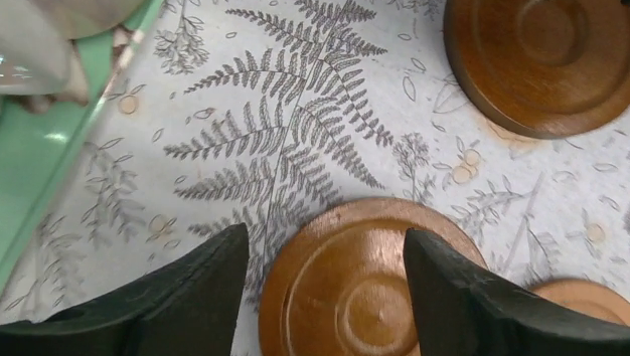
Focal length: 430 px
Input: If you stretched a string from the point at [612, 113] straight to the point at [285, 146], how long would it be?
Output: It comes to 6.5 inches.
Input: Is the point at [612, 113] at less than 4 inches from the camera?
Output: No
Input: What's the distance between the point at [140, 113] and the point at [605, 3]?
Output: Around 9.3 inches.
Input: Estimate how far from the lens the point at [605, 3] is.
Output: Around 8.5 inches.
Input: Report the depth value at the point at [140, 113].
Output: It's roughly 7.9 inches from the lens.
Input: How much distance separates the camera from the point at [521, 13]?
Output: Approximately 8.4 inches.
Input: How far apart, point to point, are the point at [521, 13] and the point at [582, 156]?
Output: Looks like 3.1 inches.
